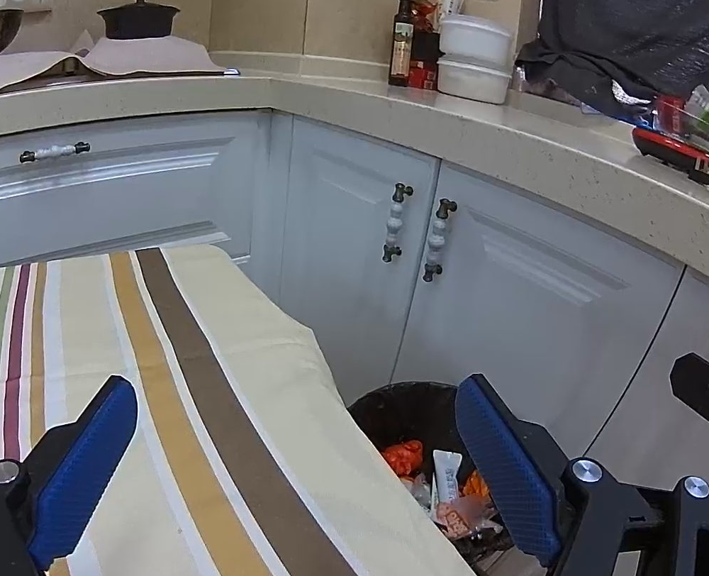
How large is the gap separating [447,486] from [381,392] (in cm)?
15.8

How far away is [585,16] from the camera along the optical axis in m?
0.822

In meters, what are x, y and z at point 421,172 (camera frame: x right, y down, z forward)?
(0.094, -0.157, 0.582)

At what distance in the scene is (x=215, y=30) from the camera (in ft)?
3.554

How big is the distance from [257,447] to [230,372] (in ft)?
0.247

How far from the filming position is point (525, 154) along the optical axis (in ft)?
1.433

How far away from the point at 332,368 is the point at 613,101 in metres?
0.852

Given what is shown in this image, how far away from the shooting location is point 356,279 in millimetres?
743

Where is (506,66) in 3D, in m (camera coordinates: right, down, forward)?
(0.369, -0.503, 0.882)

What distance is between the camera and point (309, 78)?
0.813 meters

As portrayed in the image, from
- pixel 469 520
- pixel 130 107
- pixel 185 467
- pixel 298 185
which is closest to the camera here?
pixel 185 467

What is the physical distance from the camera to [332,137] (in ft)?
2.265

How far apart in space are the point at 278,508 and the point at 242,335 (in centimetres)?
16.8

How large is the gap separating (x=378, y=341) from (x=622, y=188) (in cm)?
47.8

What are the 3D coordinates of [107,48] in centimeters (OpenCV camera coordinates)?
(-47.5, -47.3, 66.6)

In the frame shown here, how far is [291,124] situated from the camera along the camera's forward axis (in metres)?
0.762

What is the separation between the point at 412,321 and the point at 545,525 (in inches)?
23.93

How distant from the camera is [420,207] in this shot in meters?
0.599

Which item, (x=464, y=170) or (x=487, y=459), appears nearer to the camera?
(x=487, y=459)

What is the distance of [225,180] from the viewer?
799mm

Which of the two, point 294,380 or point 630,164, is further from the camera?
point 630,164

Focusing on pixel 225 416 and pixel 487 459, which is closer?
pixel 487 459

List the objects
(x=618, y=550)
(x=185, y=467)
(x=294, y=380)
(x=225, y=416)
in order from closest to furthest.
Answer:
(x=618, y=550)
(x=185, y=467)
(x=225, y=416)
(x=294, y=380)
